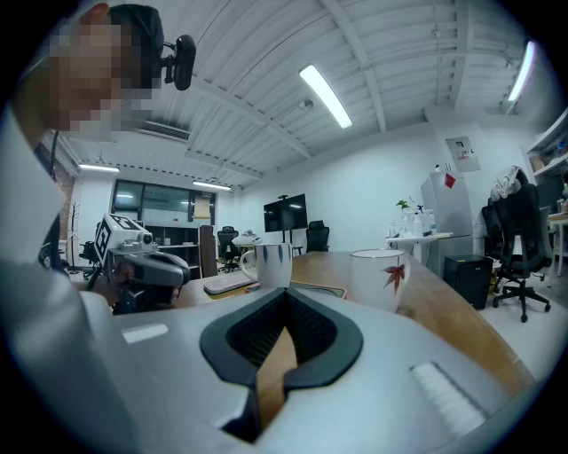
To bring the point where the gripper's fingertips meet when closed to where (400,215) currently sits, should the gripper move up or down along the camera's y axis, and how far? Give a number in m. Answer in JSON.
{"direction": "up", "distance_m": 0.181}

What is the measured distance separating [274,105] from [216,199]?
3921 millimetres

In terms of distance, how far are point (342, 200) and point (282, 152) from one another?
1.927 m

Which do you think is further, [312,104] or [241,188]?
[241,188]

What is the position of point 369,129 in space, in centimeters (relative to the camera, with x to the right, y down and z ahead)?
(178.4, -202.0, 223.7)

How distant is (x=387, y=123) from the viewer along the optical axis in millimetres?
1974

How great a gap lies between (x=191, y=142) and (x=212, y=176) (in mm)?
1726

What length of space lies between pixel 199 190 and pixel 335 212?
181.58 inches

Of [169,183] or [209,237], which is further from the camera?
[169,183]

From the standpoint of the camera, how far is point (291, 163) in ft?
11.549

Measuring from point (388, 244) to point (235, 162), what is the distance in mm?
4114

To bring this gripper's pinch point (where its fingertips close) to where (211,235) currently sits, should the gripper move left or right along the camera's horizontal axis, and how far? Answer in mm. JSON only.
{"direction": "left", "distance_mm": 1128}

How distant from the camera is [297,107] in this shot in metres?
1.738

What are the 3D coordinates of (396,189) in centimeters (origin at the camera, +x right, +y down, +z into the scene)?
(196.2, -60.7, 195.5)

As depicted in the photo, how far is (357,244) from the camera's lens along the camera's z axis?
238.0 cm

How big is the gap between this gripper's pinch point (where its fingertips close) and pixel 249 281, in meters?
0.271

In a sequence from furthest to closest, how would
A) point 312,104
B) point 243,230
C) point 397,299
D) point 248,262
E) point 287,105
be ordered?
point 243,230
point 248,262
point 287,105
point 312,104
point 397,299

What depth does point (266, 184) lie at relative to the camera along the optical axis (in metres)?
4.087

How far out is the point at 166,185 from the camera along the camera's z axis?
11.554 ft

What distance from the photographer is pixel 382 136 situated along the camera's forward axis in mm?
2068

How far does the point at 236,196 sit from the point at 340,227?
393.1 cm

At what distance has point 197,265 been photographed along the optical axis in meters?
1.706

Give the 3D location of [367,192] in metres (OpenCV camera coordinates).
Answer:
(1.558, -0.582, 2.293)

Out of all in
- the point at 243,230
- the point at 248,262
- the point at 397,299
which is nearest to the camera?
the point at 397,299

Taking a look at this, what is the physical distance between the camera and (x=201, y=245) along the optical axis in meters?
1.743

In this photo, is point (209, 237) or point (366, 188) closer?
point (209, 237)

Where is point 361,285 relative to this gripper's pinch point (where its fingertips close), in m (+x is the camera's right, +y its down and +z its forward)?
(0.111, 0.032, 0.054)
